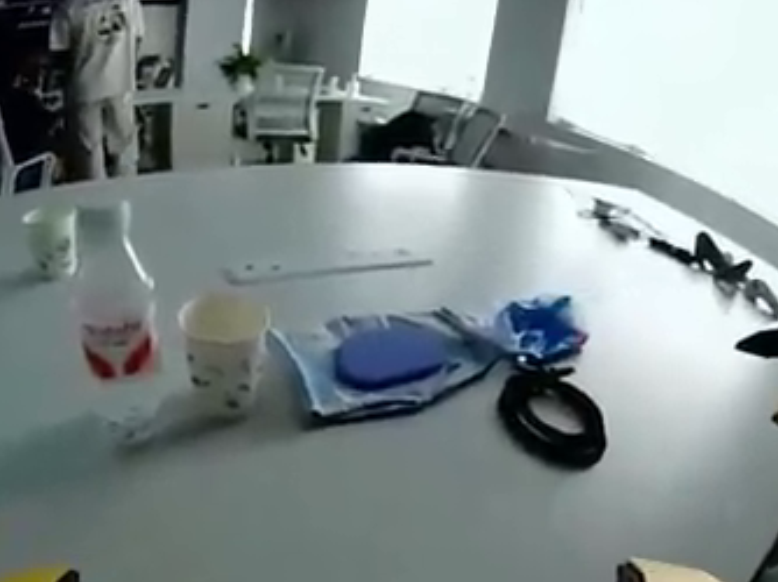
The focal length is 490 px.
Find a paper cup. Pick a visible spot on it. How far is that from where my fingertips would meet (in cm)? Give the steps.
Where the fingertips would meet: at (323, 556), depth ≈ 12.4 cm
Paper cup: at (224, 324), depth ≈ 38.1 cm
Ahead = object depth − fingertip depth = 38.1 − 12.4 = 25.7 cm
Right of the fingertips ≈ -8.3 cm
Down from the fingertips ≈ -8.3 cm
Straight-line distance = √(ahead² + right² + down²) = √(25.7² + (-8.3)² + (-8.3)²) = 28.3 cm
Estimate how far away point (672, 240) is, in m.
1.11
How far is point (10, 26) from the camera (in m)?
2.04
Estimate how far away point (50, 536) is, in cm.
26.9
